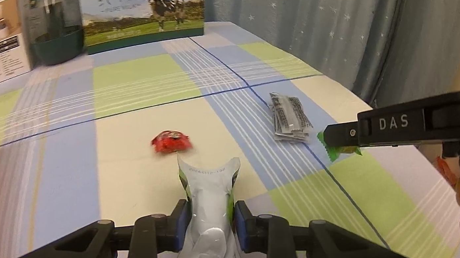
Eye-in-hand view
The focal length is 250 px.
the depth move for the dark green container at <55, 33> to reach the red wrapped candy, relative to the camera, is closer
With respect to the red wrapped candy, the dark green container at <55, 33> is positioned to the left in the frame.
The red wrapped candy is the target; the vertical direction the dark green container at <55, 33> needs to travel in the image is down.
